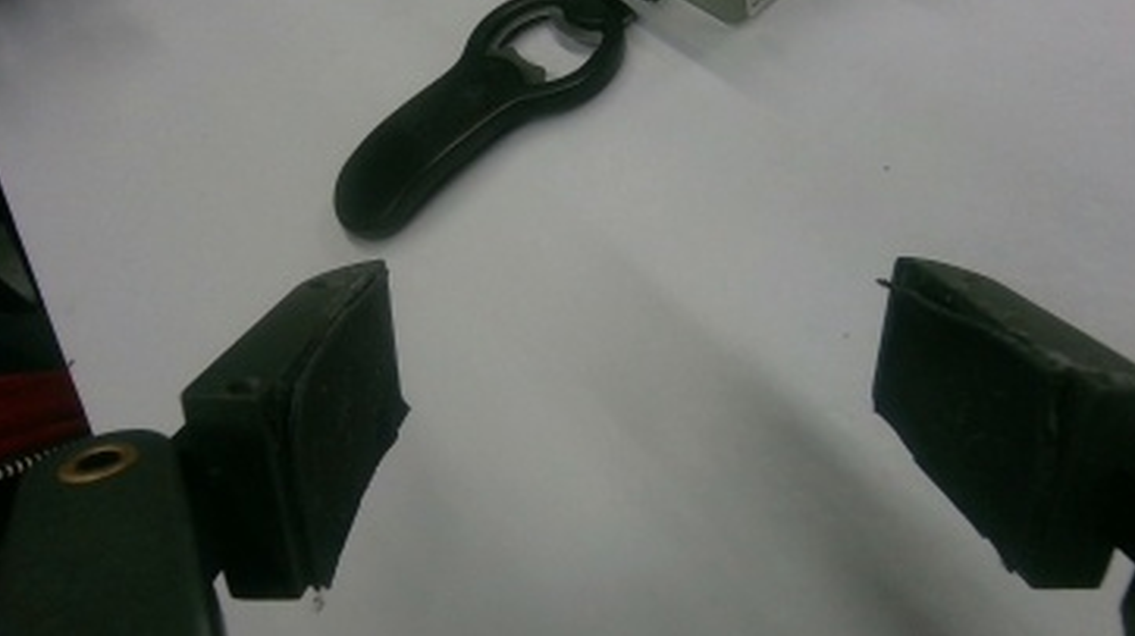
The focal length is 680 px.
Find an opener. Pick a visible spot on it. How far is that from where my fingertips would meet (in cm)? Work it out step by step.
Where the fingertips would meet: at (642, 355), depth ≈ 11.2 cm
Opener: at (465, 95), depth ≈ 18.5 cm
Forward = object depth - fingertip depth = 18.5 - 11.2 = 7.3 cm
Right of the fingertips ≈ -4.2 cm
Down from the fingertips ≈ -6.7 cm
Straight-line distance = √(forward² + right² + down²) = √(7.3² + (-4.2)² + (-6.7)²) = 10.8 cm
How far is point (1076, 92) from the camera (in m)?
0.150
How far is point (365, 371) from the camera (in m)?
0.087
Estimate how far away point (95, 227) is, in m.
0.218
